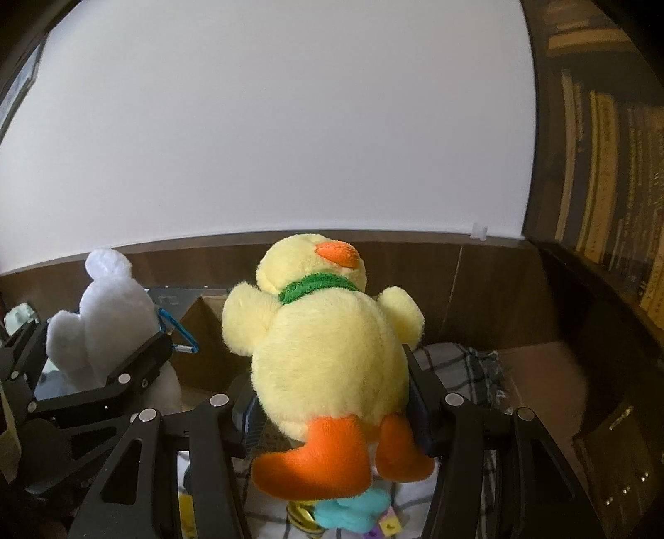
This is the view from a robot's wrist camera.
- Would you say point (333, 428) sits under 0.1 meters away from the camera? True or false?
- true
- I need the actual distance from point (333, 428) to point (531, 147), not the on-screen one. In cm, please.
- 43.7 centimeters
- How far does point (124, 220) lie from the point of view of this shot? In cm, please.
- 34.2 centimeters
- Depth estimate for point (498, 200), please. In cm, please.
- 31.2 centimeters
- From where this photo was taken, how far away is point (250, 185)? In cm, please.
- 32.0 centimeters
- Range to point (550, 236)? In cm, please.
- 28.8 centimeters
